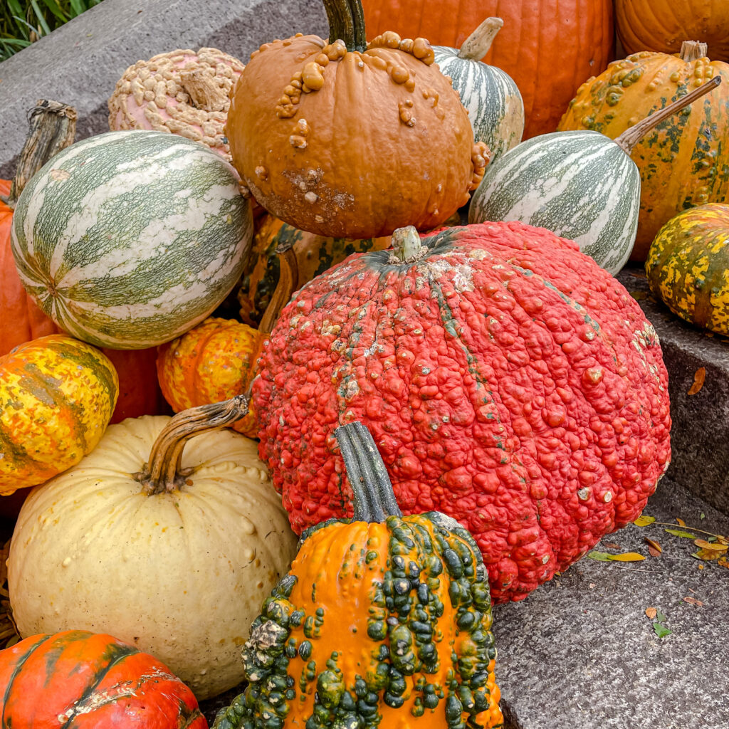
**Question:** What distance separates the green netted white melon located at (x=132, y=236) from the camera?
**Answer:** Depth: 85.3 cm.

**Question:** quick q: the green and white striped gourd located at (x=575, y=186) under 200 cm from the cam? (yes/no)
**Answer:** Yes

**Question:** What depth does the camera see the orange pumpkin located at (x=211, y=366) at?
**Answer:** I'd estimate 91.5 cm.

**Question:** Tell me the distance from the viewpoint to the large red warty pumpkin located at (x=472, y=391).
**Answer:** Close to 74.7 cm.

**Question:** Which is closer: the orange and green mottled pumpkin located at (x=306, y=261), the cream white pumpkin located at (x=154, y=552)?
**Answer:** The cream white pumpkin, I think.

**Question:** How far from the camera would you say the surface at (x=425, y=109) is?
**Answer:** Depth: 83.8 cm.

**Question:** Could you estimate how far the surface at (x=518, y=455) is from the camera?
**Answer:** It's about 74.4 cm away.

